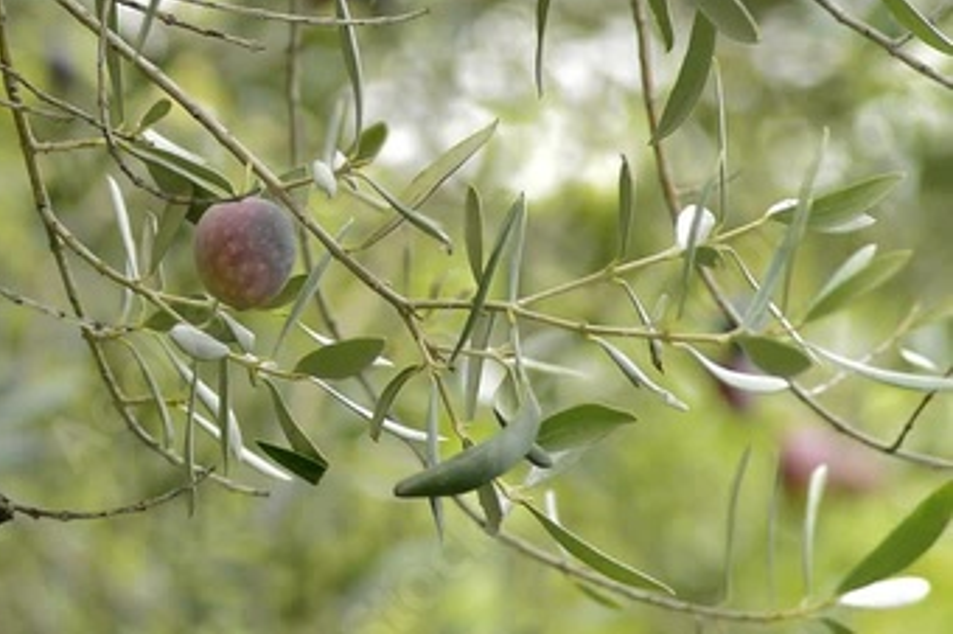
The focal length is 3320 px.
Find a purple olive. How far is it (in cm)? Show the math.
Pixel: (245, 251)
Endpoints: (239, 307), (253, 197)
Span in pixels = sqrt((253 - 239)^2 + (307 - 197)^2) = 111 px
True span: about 2.0 cm
Distance = focal length * true span / span in pixels = 3320 * 2.0 / 111 = 59.8 cm
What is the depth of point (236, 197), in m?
0.608
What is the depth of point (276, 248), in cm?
59.5
